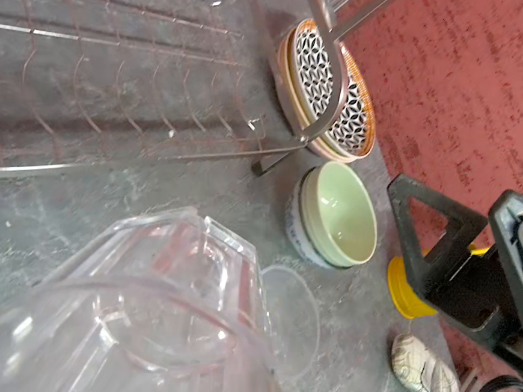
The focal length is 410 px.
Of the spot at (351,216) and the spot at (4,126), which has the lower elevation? The spot at (4,126).
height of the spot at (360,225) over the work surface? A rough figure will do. About 6 cm.
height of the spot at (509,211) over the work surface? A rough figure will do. About 28 cm.
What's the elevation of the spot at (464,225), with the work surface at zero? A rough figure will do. About 23 cm.
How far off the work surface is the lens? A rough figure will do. About 33 cm.
